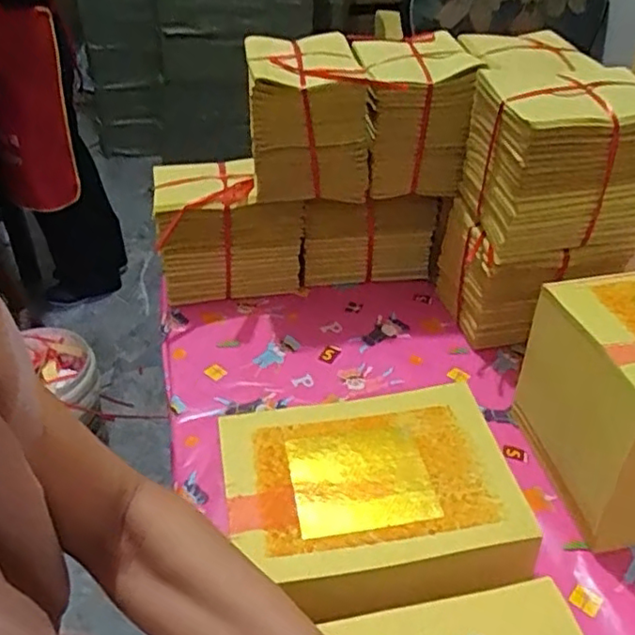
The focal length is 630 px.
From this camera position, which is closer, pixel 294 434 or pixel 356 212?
pixel 294 434

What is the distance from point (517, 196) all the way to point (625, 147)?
10.6cm

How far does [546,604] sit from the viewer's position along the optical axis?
0.410 meters

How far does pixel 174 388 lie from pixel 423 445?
27.3cm

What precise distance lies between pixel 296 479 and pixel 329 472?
27 mm

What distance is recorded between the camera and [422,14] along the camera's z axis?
1415 mm

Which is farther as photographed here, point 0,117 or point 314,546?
point 0,117

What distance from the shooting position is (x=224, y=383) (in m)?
0.656

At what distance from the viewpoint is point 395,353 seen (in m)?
0.700

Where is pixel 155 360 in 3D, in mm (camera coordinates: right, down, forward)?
(-456, 120, 1773)

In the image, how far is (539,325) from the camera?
57.2 cm

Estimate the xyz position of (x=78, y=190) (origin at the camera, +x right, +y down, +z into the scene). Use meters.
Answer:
(-0.652, -0.347, 1.718)

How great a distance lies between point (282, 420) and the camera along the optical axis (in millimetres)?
544

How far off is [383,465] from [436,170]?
1.156 feet

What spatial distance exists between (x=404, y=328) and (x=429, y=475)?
0.856ft

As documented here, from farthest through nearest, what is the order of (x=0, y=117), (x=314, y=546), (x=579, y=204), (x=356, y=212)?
(x=0, y=117) → (x=356, y=212) → (x=579, y=204) → (x=314, y=546)

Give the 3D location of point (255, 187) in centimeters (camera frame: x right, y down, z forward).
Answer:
(-6.9, -14.5, 70.0)

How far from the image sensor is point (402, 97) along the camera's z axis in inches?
25.83

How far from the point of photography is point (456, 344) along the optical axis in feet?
2.336

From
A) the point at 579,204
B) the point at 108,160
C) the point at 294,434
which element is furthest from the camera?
the point at 108,160

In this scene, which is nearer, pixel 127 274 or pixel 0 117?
pixel 0 117

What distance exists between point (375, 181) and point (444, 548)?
429 millimetres

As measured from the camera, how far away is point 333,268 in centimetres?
78.2
